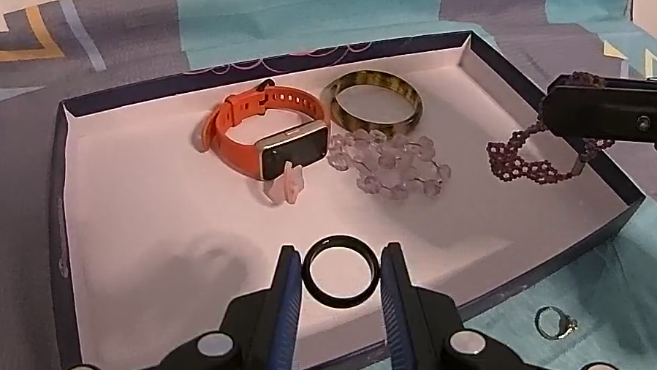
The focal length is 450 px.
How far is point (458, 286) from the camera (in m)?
0.204
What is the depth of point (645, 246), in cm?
22.9
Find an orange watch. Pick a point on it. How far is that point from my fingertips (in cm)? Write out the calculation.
Where the fingertips would meet: at (336, 261), depth ~ 13.1 cm
Orange watch: at (303, 142), depth ~ 23.7 cm
Ahead = object depth - fingertip depth = 23.7 - 13.1 = 10.6 cm
Right of the fingertips ~ -1.8 cm
Down from the fingertips ~ -3.6 cm
Straight-line distance = sqrt(ahead**2 + right**2 + down**2) = sqrt(10.6**2 + (-1.8)**2 + (-3.6)**2) = 11.3 cm
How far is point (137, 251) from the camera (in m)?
0.196
